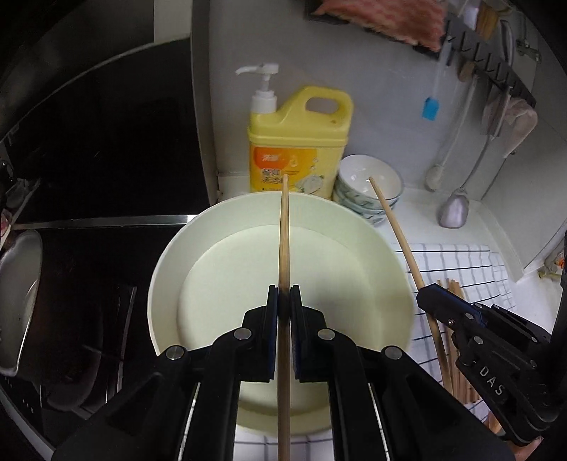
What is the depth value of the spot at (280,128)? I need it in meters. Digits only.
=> 0.247
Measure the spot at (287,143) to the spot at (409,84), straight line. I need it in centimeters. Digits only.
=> 25.5
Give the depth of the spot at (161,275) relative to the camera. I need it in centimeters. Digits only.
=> 20.8
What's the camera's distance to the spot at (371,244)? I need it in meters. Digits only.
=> 0.278
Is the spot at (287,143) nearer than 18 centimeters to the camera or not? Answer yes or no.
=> no
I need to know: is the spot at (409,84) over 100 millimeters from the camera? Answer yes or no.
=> yes
